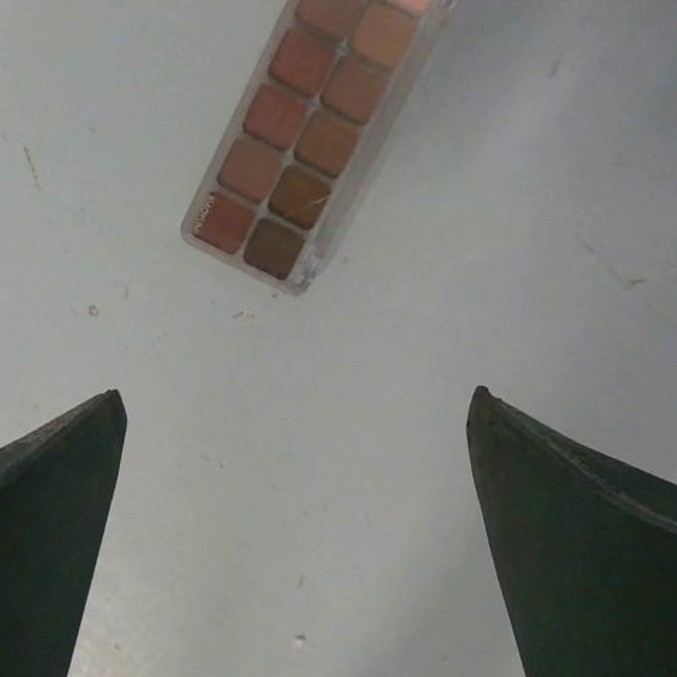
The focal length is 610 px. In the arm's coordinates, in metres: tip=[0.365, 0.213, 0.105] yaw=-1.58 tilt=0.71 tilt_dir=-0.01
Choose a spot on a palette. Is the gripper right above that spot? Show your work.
Palette: pixel (346, 52)
Where the gripper would land: (294, 338)
Offset right in the image ≈ 0.018 m
Offset up in the image ≈ 0.105 m
Image right, in the arm's axes = (cos(yaw), sin(yaw)) = (cos(-1.58), sin(-1.58)) = (-0.009, -1.000)
Image up, in the arm's axes = (-sin(yaw), cos(yaw)) = (1.000, -0.009)
Move = offset right × image right + offset up × image up = 0.018 × (-0.009, -1.000) + 0.105 × (1.000, -0.009) = (0.105, -0.019) m
Target = tip + move = (0.365, 0.213) + (0.105, -0.019) = (0.470, 0.194) m
Length of the move = √(0.105² + (-0.019)²) = 0.107 m
Lined up (within 0.02 m)? 0.107 ≥ 0.02, so no
